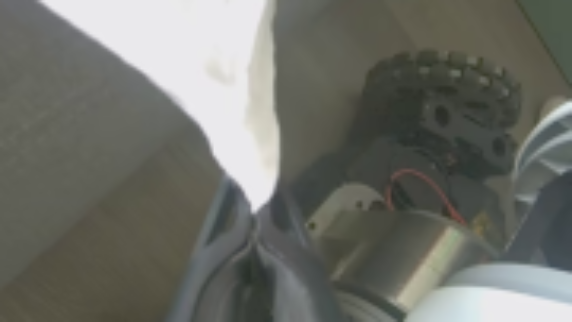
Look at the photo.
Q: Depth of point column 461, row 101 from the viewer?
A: The camera is separated from point column 461, row 101 by 0.571 m.
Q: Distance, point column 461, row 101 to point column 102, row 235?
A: Point column 102, row 235 lies at a distance from point column 461, row 101 of about 0.484 m.
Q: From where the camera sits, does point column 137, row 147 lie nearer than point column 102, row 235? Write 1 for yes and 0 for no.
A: 1
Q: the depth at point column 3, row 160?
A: From where the picture was taken, point column 3, row 160 is about 0.150 m away.
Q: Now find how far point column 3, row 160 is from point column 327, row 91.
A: Point column 327, row 91 and point column 3, row 160 sit about 0.588 m from each other.
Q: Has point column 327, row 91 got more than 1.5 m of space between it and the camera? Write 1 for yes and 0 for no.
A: 0
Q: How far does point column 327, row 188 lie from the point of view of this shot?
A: Seen from the camera, point column 327, row 188 lies at a depth of 0.522 m.
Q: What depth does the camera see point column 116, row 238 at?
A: The camera's distance to point column 116, row 238 comes out to 0.512 m.
